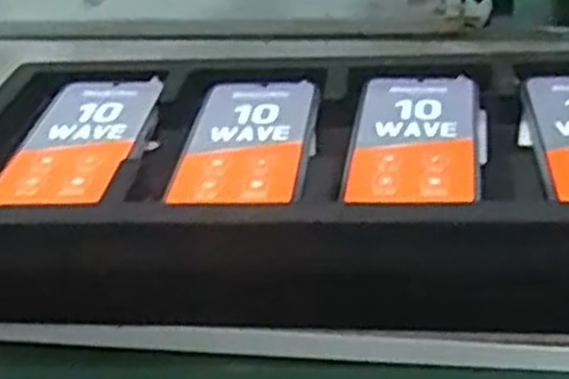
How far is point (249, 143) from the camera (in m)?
0.55
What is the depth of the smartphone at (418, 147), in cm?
53.9
